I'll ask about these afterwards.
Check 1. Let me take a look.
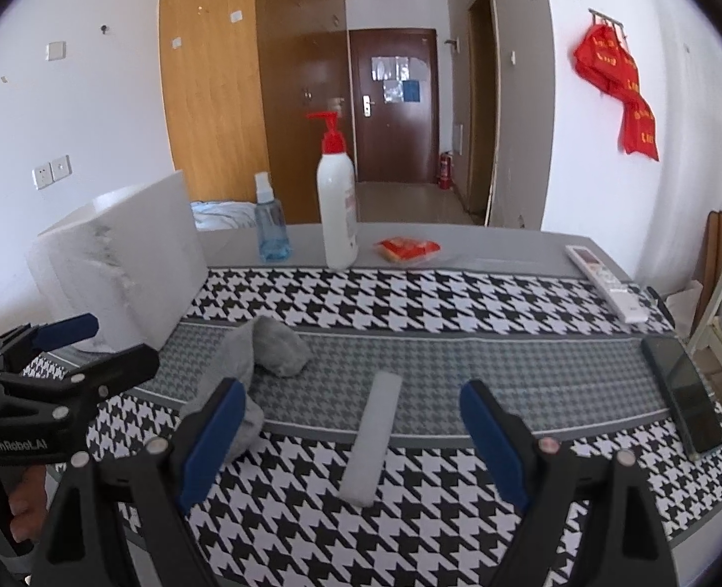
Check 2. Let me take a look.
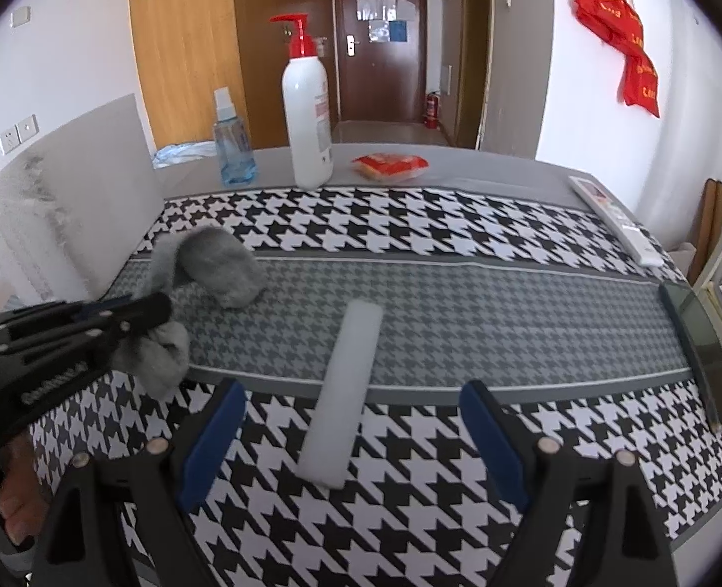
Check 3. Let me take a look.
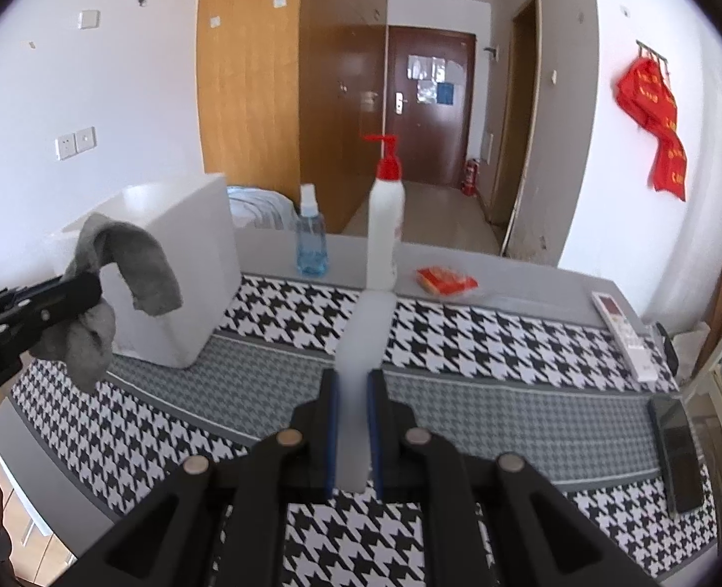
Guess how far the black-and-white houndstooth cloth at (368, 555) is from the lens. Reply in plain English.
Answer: The black-and-white houndstooth cloth at (368, 555) has a depth from the camera of 153 mm.
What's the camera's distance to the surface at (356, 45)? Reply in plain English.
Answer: Seen from the camera, the surface at (356, 45) lies at a depth of 1749 mm.
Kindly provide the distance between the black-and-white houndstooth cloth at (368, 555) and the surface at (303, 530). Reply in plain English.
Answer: A string stretched from the black-and-white houndstooth cloth at (368, 555) to the surface at (303, 530) would measure 49 mm.
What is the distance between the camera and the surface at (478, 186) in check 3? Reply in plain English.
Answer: The depth of the surface at (478, 186) in check 3 is 3220 mm.
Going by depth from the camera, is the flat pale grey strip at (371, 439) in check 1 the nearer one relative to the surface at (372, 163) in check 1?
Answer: Yep.
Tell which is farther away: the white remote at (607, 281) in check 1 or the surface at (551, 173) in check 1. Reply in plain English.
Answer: Ranking the white remote at (607, 281) in check 1 and the surface at (551, 173) in check 1 by depth, the farther comes out as the surface at (551, 173) in check 1.
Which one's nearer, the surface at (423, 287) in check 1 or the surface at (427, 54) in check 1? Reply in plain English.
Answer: Of the surface at (423, 287) in check 1 and the surface at (427, 54) in check 1, the camera is closer to the surface at (423, 287) in check 1.
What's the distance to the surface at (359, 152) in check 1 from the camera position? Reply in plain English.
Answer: The camera's distance to the surface at (359, 152) in check 1 comes out to 3554 mm.
